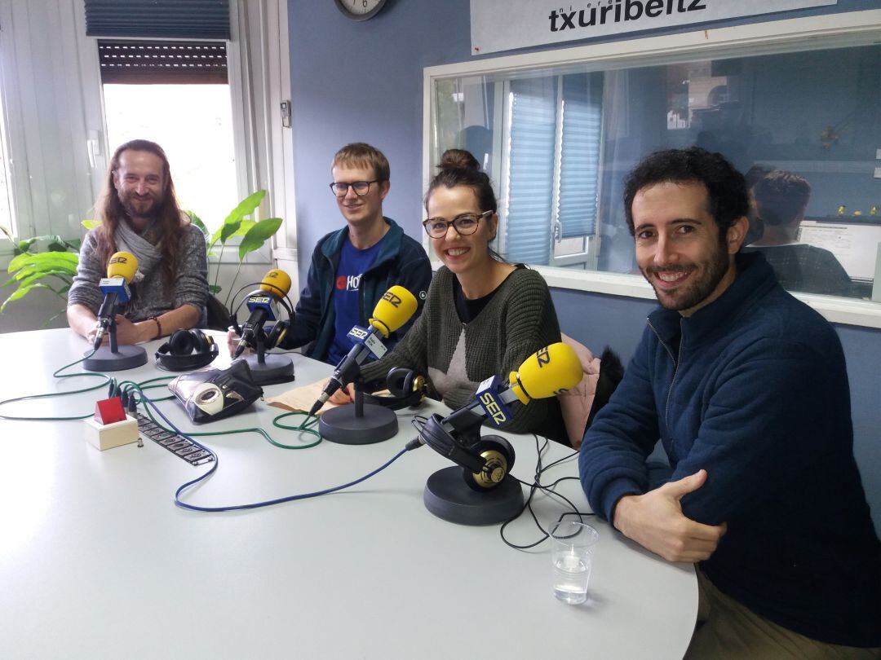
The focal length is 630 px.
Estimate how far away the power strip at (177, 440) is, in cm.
138.5
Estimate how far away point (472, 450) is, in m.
1.089
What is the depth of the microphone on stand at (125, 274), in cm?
185.2
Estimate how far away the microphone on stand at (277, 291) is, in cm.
182.1
